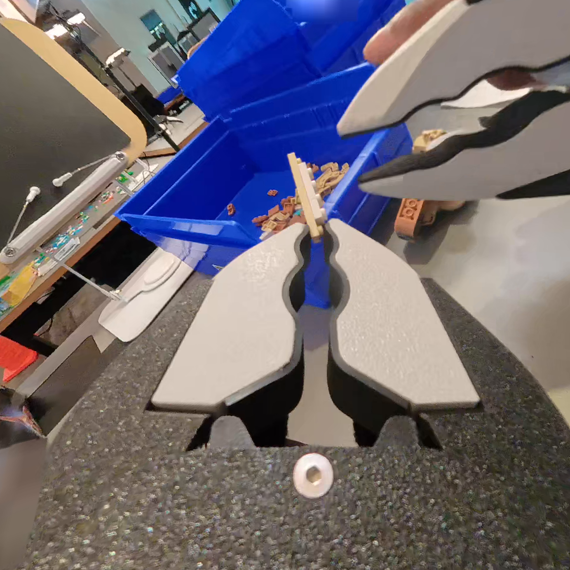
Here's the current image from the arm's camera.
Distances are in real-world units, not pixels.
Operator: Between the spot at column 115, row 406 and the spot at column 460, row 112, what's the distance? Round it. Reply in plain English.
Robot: The straight-line distance between the spot at column 115, row 406 and the spot at column 460, row 112 is 46 centimeters.
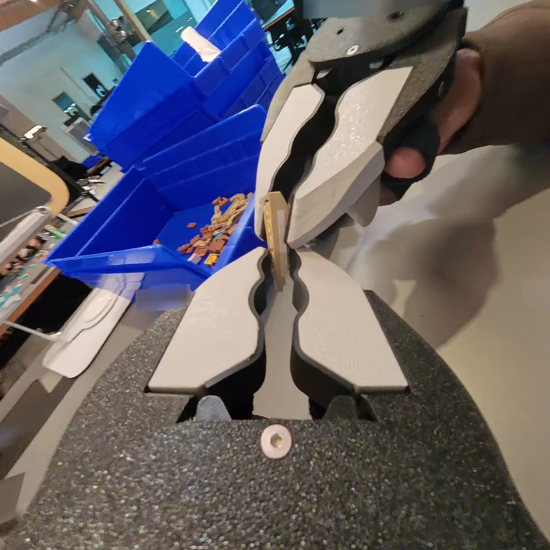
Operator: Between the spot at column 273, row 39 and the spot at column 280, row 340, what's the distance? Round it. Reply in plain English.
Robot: The straight-line distance between the spot at column 273, row 39 and the spot at column 280, row 340 is 467 centimeters.
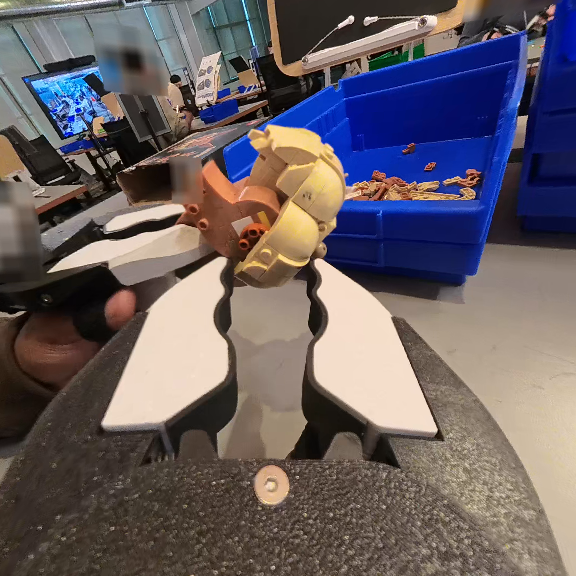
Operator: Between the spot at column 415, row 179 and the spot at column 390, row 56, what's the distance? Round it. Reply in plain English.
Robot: The straight-line distance between the spot at column 415, row 179 and the spot at column 390, row 56 is 196 centimeters.
